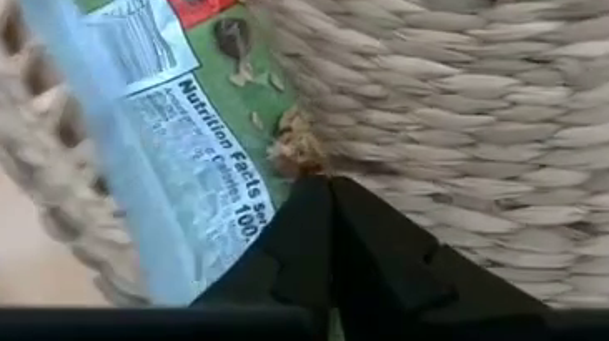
For a straight-on approach to the glossy red-green granola bar located at (148, 67), shift the end effector 35 millimetres left and 26 millimetres up.
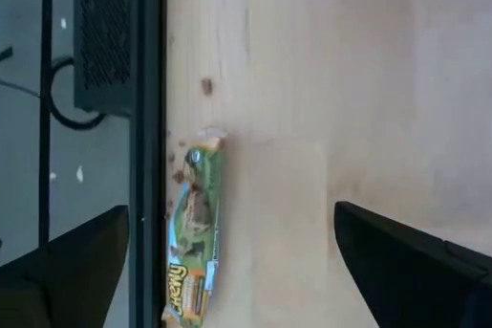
For a straight-on approach to the green-gold granola bar located at (194, 234), shift the end effector 15 millimetres left and 54 millimetres down.
